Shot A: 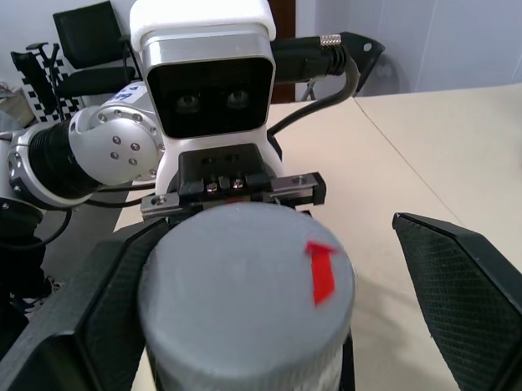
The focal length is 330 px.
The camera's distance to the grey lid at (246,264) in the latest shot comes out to 0.073 m.
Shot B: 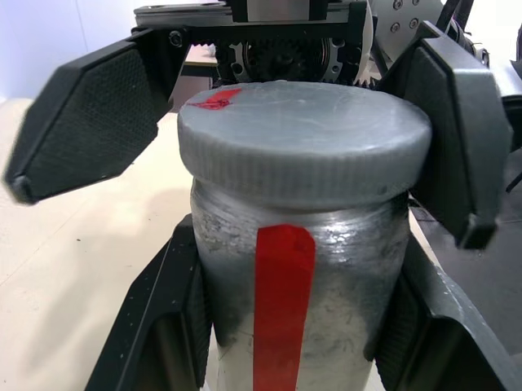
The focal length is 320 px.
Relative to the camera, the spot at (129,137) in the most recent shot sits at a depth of 0.077 m.
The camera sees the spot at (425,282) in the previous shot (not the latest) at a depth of 0.083 m.
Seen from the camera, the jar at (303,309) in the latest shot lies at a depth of 0.059 m.
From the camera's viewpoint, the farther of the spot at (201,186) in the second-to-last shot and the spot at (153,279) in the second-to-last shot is the spot at (201,186) in the second-to-last shot.
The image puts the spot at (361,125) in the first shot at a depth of 0.543 m.
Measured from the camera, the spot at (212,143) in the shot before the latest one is 0.138 m away.
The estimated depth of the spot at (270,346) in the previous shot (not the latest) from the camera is 0.060 m.
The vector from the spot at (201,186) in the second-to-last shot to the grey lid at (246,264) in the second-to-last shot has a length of 0.057 m.
